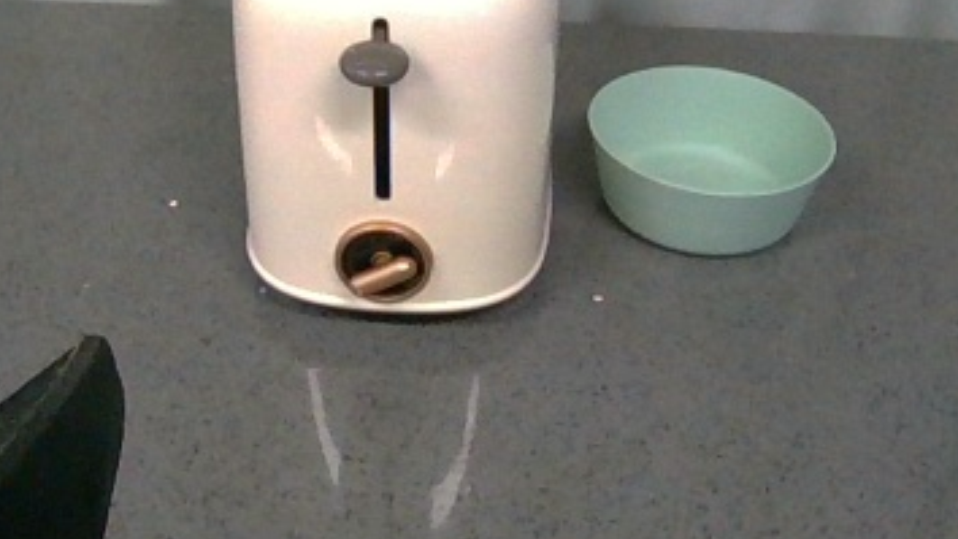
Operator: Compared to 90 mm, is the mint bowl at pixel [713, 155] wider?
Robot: yes
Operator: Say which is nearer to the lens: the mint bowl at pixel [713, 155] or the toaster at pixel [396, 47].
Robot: Going with the toaster.
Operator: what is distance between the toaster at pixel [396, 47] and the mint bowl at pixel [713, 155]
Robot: 26 cm or so.
